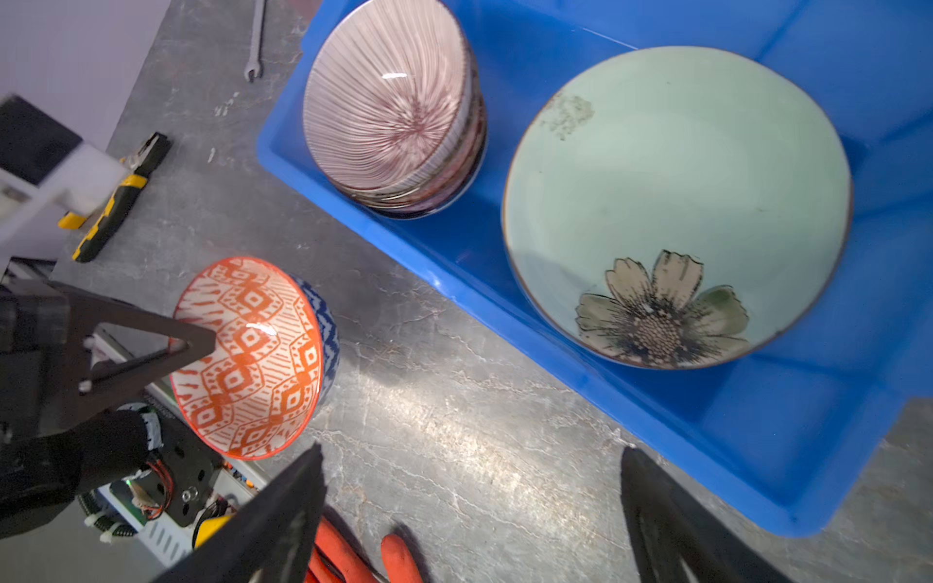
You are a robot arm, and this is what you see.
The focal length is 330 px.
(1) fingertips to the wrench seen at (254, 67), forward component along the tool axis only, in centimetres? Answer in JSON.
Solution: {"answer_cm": 36.1}
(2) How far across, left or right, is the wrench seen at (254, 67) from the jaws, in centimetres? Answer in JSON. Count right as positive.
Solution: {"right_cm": -23.5}
